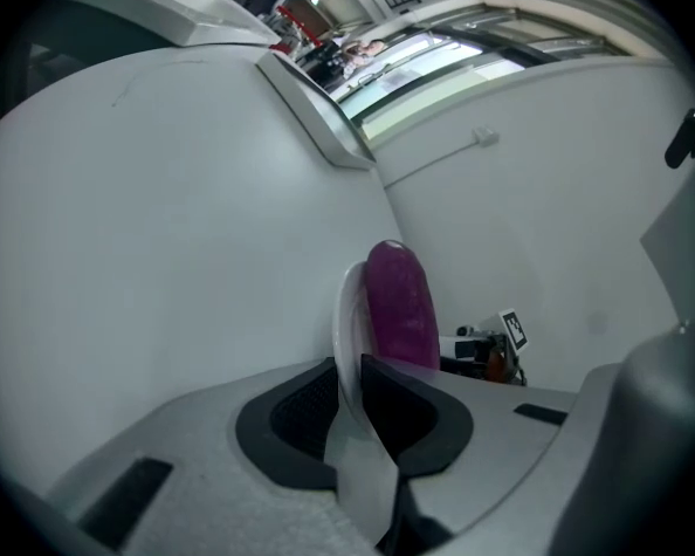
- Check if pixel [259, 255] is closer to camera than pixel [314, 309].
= Yep
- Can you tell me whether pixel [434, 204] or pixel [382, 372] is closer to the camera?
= pixel [382, 372]
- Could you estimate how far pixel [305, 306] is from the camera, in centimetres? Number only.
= 13.0
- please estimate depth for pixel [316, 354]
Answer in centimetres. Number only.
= 12.3
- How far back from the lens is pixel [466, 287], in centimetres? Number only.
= 53.8
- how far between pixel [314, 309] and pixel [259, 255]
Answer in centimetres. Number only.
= 5.8
